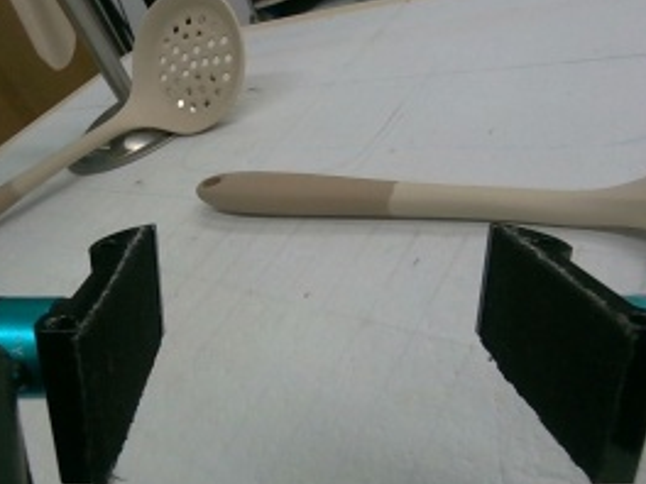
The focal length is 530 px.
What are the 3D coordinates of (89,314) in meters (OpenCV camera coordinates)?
(-0.032, 0.010, 0.070)

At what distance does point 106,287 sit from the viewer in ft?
0.253

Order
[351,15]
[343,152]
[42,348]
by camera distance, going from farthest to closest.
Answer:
[351,15] > [343,152] > [42,348]

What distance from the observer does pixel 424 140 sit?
269mm

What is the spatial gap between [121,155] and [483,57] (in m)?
0.258

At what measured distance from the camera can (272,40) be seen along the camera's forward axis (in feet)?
1.583

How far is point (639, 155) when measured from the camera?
0.212 meters

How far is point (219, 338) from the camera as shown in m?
0.213

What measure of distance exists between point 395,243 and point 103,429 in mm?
162

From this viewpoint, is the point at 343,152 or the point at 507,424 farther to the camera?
the point at 343,152

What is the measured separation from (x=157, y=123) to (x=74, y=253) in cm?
13.0

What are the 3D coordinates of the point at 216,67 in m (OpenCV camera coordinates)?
(-0.077, -0.125, 0.374)

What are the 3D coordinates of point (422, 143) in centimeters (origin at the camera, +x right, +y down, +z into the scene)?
(4.8, -4.9, 26.9)

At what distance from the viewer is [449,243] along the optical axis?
0.210 m

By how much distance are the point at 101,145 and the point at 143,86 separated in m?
0.056

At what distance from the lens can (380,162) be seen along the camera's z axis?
268mm

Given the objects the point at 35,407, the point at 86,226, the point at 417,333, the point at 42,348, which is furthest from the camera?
the point at 86,226

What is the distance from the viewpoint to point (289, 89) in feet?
1.250

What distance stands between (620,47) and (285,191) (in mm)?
177

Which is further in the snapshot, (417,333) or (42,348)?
(417,333)

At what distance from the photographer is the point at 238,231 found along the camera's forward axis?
0.267 metres

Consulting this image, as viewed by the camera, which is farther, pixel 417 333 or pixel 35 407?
pixel 35 407

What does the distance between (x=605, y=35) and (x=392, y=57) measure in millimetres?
123
